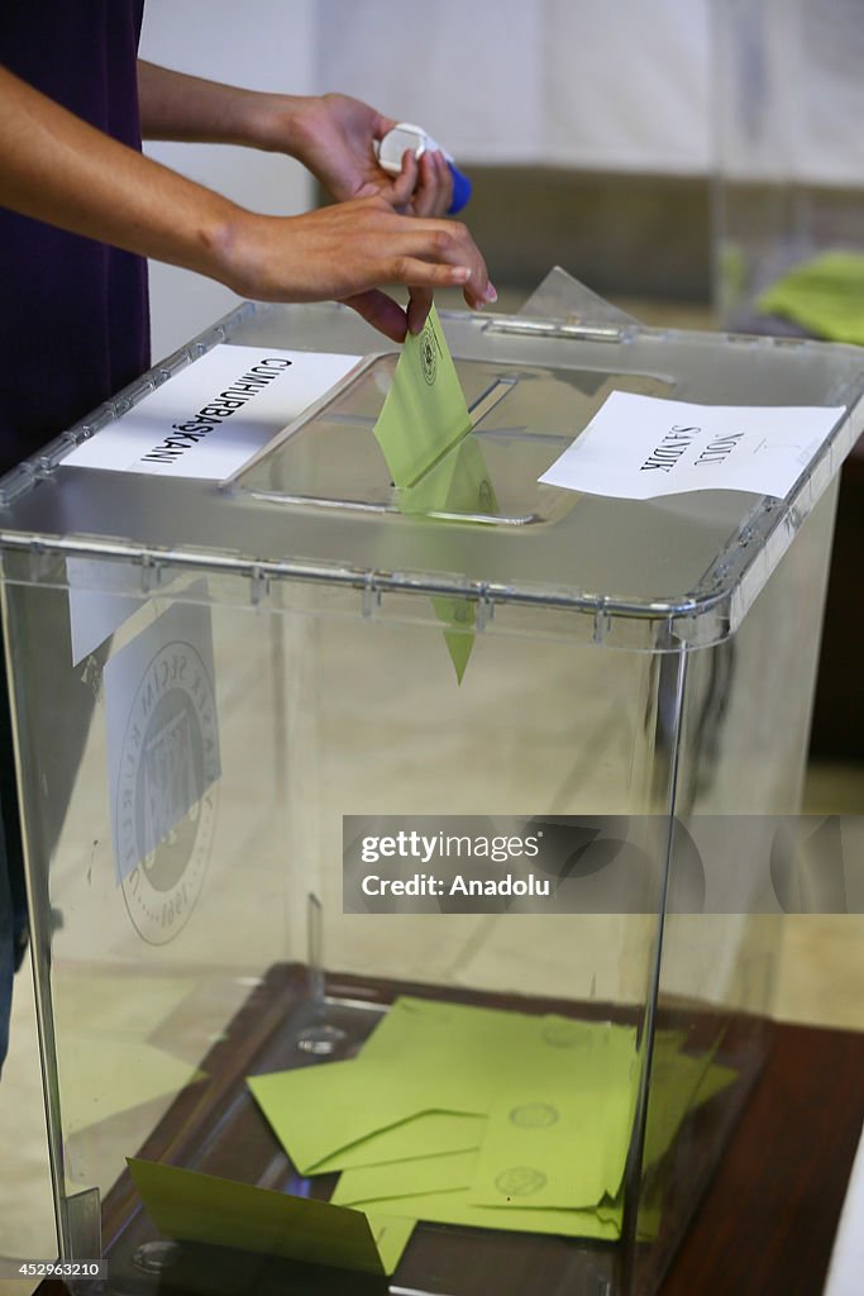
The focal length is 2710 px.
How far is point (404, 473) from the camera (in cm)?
159.9
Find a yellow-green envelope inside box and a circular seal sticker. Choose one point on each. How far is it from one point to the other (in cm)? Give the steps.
Yellow-green envelope inside box: at (268, 1221), depth ≈ 161.4 cm
Circular seal sticker: at (168, 794), depth ≈ 174.5 cm
Difference across the image ≈ 25.8 cm
Depth difference = 174.5 - 161.4 = 13.1 cm
Distance = sqrt(difference across the image^2 + depth difference^2) = sqrt(25.8^2 + 13.1^2) = 28.9 cm
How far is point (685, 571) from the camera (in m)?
1.501
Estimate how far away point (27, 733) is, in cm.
158.7
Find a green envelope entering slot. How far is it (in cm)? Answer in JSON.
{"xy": [434, 456], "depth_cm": 164.7}
